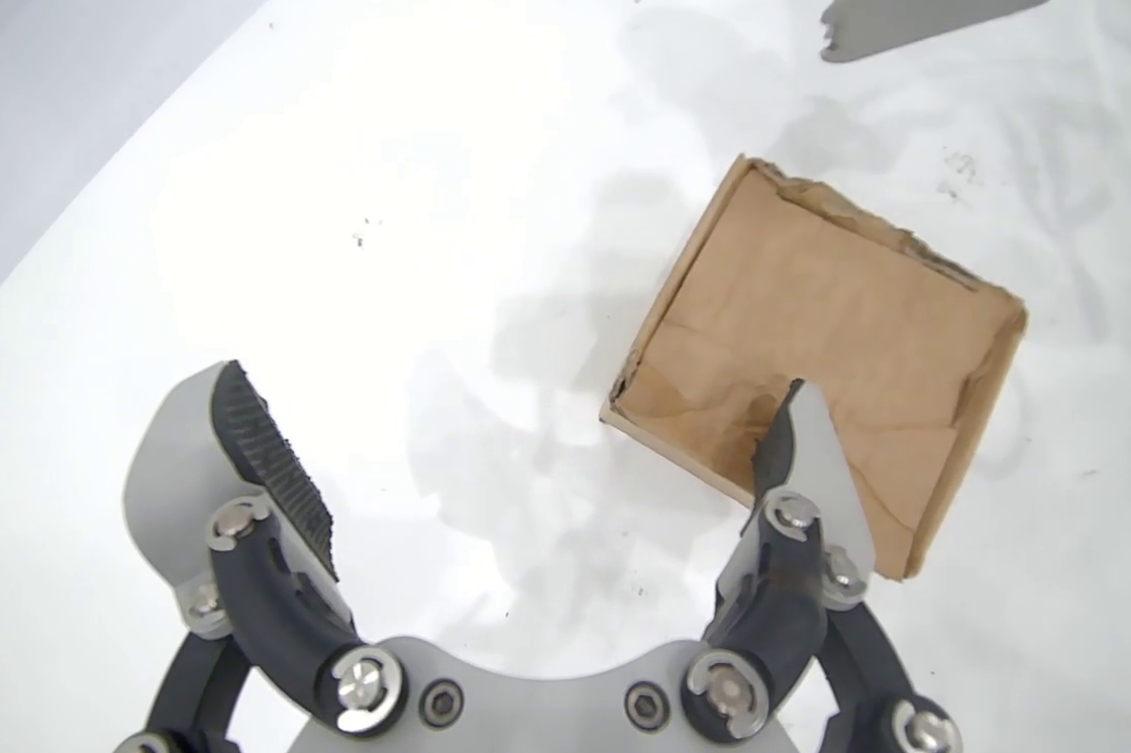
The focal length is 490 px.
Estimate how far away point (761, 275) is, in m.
0.124
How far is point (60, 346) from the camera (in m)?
0.218
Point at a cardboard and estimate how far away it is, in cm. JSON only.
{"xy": [789, 284], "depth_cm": 12.4}
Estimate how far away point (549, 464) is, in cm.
19.8
